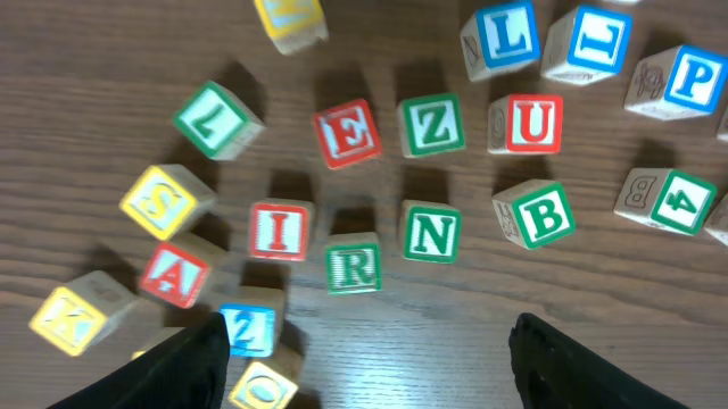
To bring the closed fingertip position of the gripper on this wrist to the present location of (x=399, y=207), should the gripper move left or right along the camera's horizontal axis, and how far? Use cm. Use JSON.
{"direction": "right", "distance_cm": 2.1}

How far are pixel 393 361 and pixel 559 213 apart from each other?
0.14 m

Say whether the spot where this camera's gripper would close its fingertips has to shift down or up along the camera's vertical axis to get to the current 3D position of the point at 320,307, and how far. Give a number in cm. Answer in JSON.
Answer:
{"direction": "down", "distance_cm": 3.1}

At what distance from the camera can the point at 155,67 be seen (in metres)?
0.21

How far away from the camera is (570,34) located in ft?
0.63

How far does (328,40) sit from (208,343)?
0.605 ft

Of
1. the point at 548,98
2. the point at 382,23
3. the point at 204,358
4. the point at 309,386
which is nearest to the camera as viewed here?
the point at 204,358

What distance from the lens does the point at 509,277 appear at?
235 millimetres

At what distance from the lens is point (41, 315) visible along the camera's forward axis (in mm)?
199

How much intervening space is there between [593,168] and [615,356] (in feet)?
0.42

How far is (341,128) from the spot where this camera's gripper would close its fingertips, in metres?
0.12

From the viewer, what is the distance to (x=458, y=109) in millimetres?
193

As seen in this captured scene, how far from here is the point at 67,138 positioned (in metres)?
0.22

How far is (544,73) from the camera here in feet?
0.71

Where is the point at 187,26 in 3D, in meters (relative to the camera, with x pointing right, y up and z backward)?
(-0.105, 0.104, -0.213)

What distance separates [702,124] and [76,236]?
0.39 m

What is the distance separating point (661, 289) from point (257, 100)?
0.28 meters

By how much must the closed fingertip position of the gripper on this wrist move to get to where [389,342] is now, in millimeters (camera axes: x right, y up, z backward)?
(16, -55, -143)

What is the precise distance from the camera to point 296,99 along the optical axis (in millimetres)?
219

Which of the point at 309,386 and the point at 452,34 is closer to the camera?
the point at 452,34

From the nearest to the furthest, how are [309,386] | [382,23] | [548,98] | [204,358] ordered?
[204,358]
[548,98]
[382,23]
[309,386]

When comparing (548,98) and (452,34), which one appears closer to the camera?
(548,98)

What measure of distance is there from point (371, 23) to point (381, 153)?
0.251 feet

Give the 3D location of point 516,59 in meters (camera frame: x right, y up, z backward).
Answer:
(0.078, 0.076, -0.191)

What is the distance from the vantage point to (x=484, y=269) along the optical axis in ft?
0.77

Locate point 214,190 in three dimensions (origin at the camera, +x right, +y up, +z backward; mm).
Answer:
(-92, 9, -224)

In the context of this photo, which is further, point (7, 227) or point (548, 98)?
point (7, 227)
